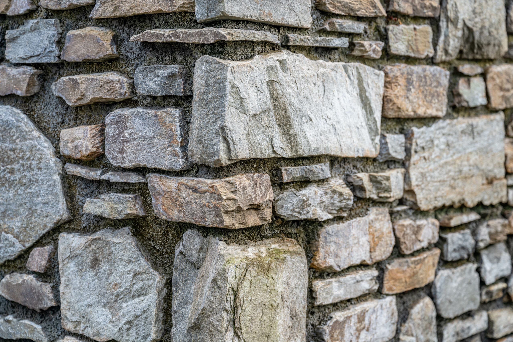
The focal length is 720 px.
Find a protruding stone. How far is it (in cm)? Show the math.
Location: (213, 200)
Edge pixels: (152, 197), (272, 202)
Size in the image = sqrt((272 - 152)**2 + (202 - 197)**2) = 120 px
Actual size ~ 24.5 cm
Distance from the camera = focal length * actual size / size in the image = 720 * 24.5 / 120 = 147.0 cm
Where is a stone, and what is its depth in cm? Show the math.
Location: (282, 108)
Edge pixels: (193, 112), (381, 105)
Size in the image = sqrt((381 - 193)**2 + (112 - 105)**2) = 188 px
Actual size ~ 39.8 cm
Distance from the camera = focal length * actual size / size in the image = 720 * 39.8 / 188 = 152.4 cm
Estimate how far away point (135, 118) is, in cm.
153.3
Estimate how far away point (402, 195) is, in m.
1.87
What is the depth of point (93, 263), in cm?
161.1
